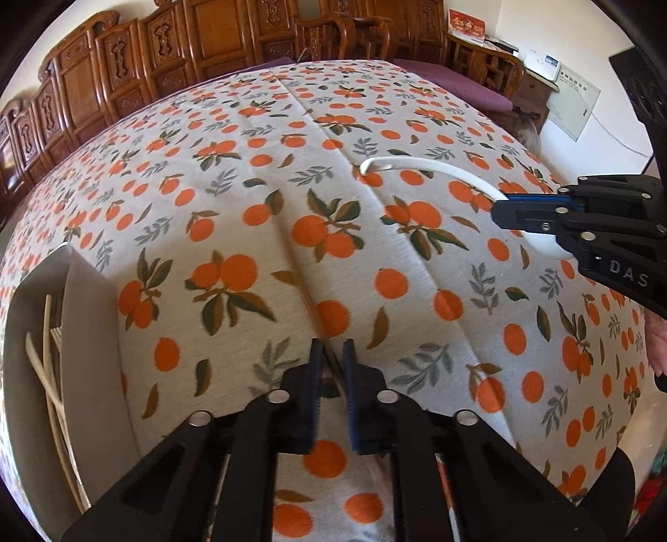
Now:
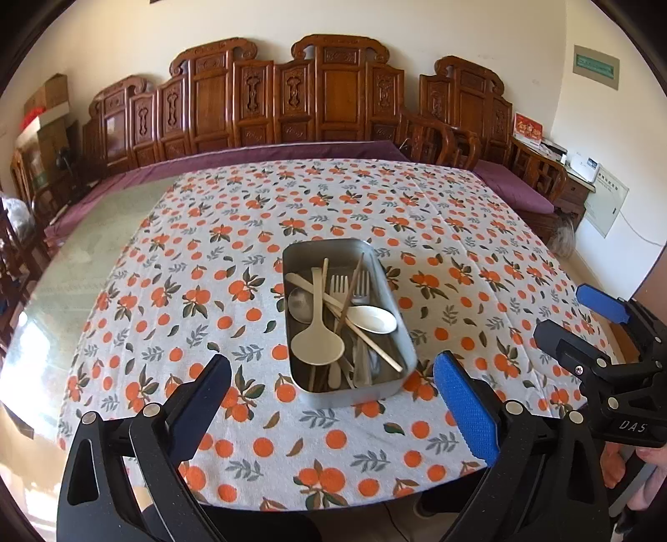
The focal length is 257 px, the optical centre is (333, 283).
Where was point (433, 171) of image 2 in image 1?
[321, 66]
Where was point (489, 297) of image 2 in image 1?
[409, 281]
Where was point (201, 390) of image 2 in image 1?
on the gripper
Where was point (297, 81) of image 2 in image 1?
[165, 28]
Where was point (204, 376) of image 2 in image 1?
on the gripper
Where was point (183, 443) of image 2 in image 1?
on the gripper
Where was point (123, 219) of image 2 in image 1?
out of view
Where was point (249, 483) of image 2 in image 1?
out of view
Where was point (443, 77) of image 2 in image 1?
out of view
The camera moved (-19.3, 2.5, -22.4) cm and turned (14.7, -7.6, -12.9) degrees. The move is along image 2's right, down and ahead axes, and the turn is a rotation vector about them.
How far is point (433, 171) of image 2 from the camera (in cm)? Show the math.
Match in image 1: (321, 66)
Lens distortion: too large to triangulate
Depth by eye ≈ 71.5 cm
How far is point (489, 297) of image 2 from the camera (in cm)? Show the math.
Match in image 1: (409, 281)
Lens distortion: too large to triangulate
Depth by eye ≈ 36.2 cm
